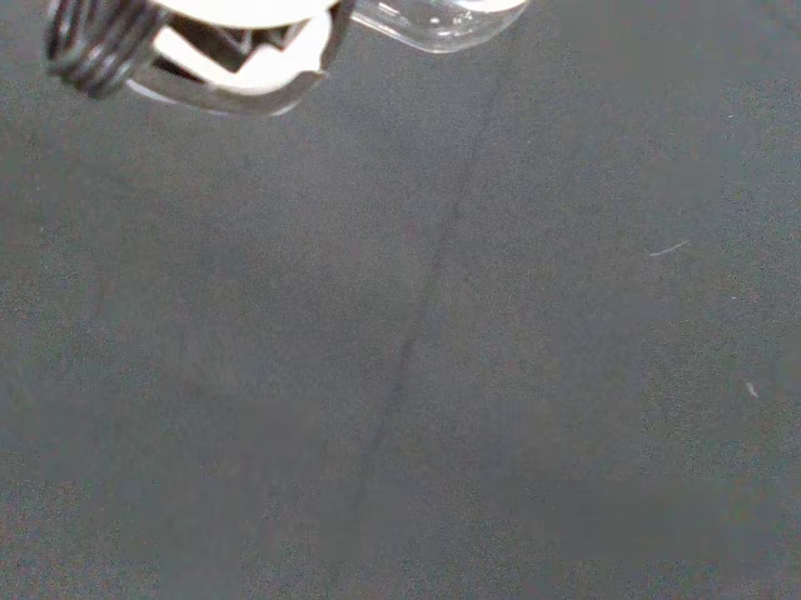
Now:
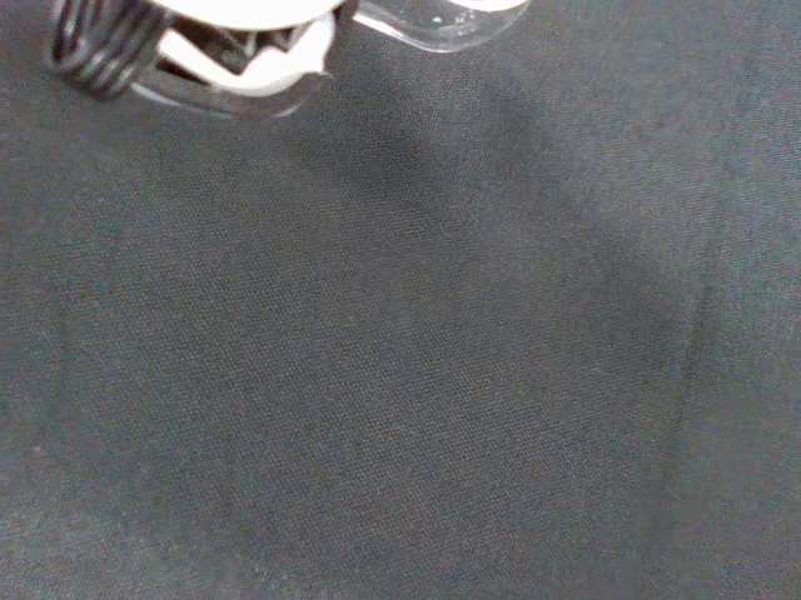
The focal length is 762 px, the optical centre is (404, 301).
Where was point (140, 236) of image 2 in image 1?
[137, 230]
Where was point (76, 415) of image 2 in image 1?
[107, 316]
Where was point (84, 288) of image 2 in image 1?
[109, 254]
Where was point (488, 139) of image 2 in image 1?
[324, 187]
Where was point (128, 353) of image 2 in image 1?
[132, 288]
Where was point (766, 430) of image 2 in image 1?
[462, 347]
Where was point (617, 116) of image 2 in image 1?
[397, 178]
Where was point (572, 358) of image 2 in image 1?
[361, 305]
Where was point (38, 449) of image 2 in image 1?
[89, 331]
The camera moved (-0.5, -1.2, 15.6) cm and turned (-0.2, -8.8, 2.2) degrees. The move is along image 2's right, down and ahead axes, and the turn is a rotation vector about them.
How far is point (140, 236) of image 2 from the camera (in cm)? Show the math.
Match in image 1: (137, 230)
Lens distortion: small
Corrected for the turn = (137, 230) rotated by (0.2, 8.8, -2.2) degrees = (260, 238)
Shift in x = 260 - 140 = 120 px
Pixels from centre = 260 - 404 = -144 px
Depth = (focal length · move right - pixels from centre · move ahead) / shift = (762 · (-0.5) - (-144) · 15.6) / 120 = (-381 - (-2246.4)) / 120 = 1865.4 / 120 = 15.5 cm
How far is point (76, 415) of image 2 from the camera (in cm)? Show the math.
Match in image 1: (107, 316)
Lens distortion: small
Corrected for the turn = (107, 316) rotated by (0.2, 8.8, -2.2) degrees = (236, 321)
Shift in x = 236 - 76 = 160 px
Pixels from centre = 236 - 404 = -168 px
Depth = (focal length · move right - pixels from centre · move ahead) / shift = (762 · (-0.5) - (-168) · 15.6) / 160 = (-381 - (-2620.8)) / 160 = 2239.8 / 160 = 14.0 cm
